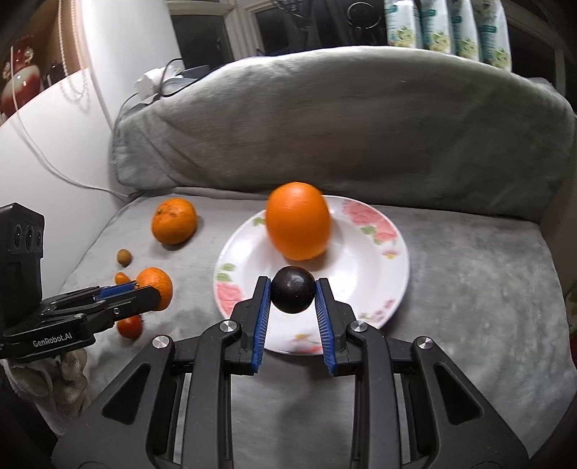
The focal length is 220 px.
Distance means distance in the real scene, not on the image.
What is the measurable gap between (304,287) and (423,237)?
0.18 meters

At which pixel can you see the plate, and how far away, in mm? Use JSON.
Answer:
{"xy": [379, 274], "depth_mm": 182}

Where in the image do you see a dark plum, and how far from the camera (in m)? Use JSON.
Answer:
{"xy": [293, 294], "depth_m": 0.113}

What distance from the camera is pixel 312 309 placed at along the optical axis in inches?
7.29

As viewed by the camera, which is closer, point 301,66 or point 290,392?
point 290,392

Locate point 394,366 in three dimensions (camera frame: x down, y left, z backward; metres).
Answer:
(0.051, -0.039, -0.064)

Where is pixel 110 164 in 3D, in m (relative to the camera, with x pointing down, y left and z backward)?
(-0.156, 0.441, -0.398)

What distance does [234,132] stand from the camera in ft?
0.86

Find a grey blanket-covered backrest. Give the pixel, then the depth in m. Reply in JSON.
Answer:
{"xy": [342, 127], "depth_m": 0.218}

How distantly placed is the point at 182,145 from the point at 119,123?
246 millimetres

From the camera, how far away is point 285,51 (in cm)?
80.8

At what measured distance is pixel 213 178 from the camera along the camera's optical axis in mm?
356

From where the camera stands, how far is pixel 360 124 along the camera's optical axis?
210mm

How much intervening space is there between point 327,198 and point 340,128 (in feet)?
0.27

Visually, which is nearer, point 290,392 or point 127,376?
point 127,376

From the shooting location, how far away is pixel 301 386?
0.14 m

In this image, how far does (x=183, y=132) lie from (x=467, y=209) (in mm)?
422

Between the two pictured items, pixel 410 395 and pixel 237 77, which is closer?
pixel 410 395

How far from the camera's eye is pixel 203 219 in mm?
329

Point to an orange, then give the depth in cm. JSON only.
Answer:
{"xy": [299, 226], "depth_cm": 19.4}

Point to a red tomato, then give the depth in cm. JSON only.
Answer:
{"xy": [130, 326], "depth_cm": 18.0}

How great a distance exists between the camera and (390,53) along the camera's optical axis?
0.503 feet

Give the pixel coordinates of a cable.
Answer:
(43, 158)
